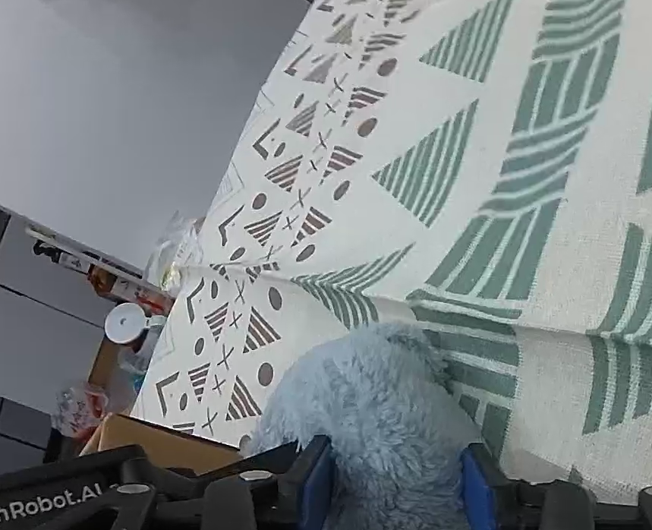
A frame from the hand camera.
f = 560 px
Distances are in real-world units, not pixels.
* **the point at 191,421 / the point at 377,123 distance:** 25.0 centimeters
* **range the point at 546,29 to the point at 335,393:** 19.8 centimeters
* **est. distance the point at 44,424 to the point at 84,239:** 197.8 centimeters
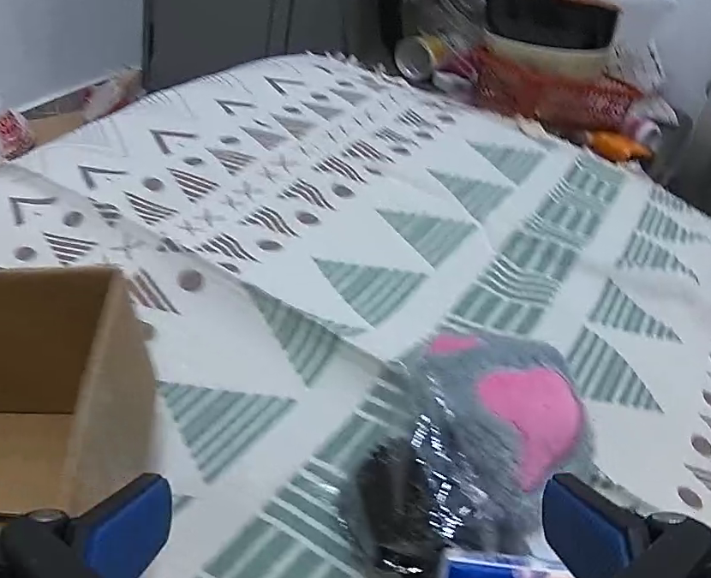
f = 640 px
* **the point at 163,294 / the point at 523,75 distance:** 46.5 centimeters
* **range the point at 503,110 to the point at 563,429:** 51.4 centimeters
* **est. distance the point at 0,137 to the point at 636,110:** 123.9 centimeters
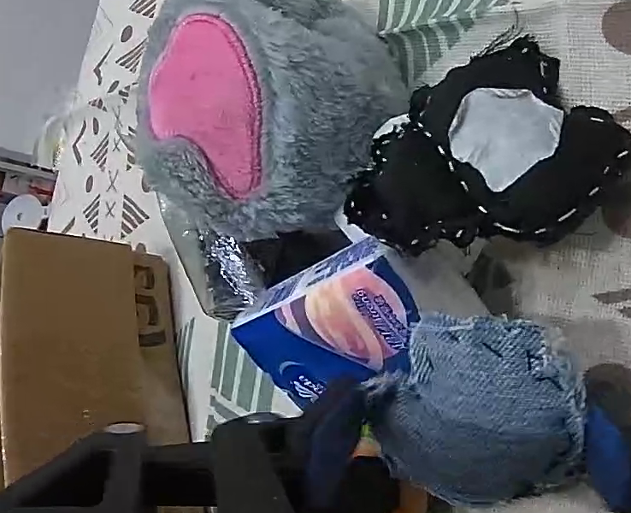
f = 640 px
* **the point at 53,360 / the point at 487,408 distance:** 23.4 centimeters
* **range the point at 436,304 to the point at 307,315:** 3.6 centimeters
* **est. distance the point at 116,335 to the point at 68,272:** 4.1 centimeters
